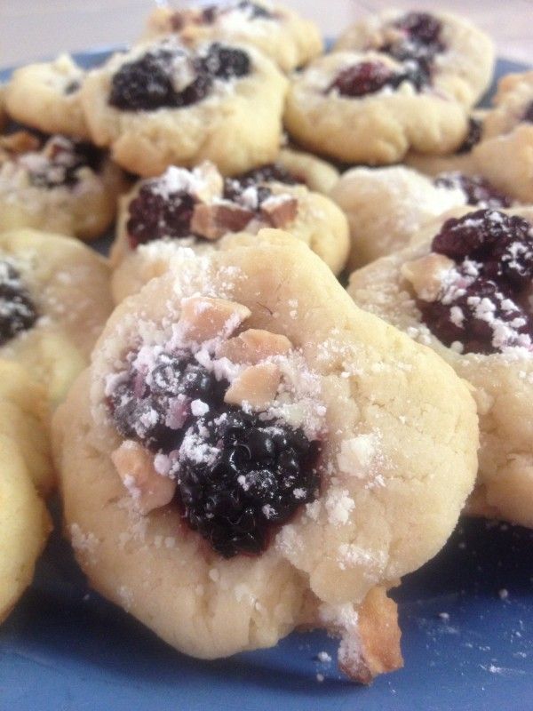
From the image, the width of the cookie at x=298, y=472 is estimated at 5 cm.
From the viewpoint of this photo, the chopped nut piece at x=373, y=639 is 13 cm away.
